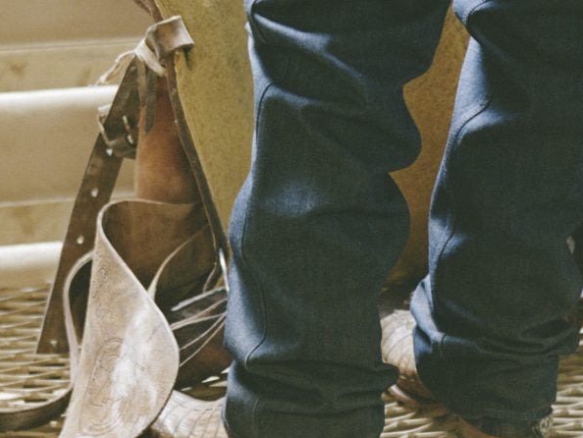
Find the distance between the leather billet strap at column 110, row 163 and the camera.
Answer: The leather billet strap at column 110, row 163 appears at a camera distance of 1.45 m.
